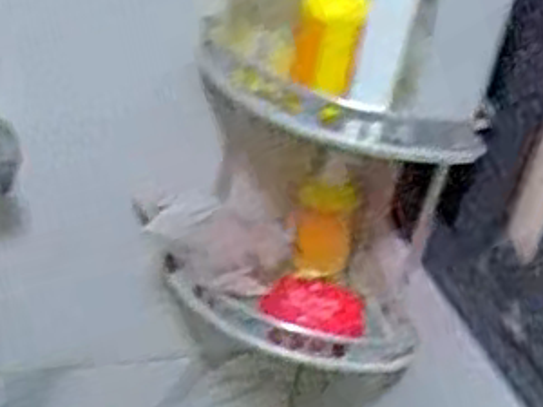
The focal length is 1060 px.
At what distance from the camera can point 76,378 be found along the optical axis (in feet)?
4.428

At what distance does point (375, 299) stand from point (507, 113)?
27.7 centimetres

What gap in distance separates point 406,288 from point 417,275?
23mm

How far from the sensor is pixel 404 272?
45.31 inches

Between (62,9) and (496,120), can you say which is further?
(62,9)

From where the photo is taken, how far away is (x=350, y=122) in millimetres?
991

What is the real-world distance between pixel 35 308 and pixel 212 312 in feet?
0.747

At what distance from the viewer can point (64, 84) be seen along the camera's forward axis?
121.6 cm

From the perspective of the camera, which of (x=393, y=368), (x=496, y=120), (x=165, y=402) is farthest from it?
(x=165, y=402)

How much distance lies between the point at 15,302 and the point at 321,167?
384mm

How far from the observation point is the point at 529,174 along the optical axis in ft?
3.351

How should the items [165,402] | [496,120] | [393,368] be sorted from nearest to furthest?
1. [496,120]
2. [393,368]
3. [165,402]

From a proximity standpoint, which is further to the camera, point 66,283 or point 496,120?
point 66,283

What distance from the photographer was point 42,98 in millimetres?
1226

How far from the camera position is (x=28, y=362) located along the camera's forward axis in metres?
1.265

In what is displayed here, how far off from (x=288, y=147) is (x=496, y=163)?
0.875 ft

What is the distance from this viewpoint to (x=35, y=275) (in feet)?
3.917

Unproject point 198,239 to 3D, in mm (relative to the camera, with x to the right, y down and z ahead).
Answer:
(-84, 41, 1214)

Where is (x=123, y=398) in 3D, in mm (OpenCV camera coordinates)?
(-198, 264, 1418)

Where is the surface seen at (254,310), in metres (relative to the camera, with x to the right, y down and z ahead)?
(-0.019, 0.114, 1.136)

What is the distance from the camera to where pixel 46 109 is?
4.048ft

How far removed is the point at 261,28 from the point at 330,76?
0.286ft
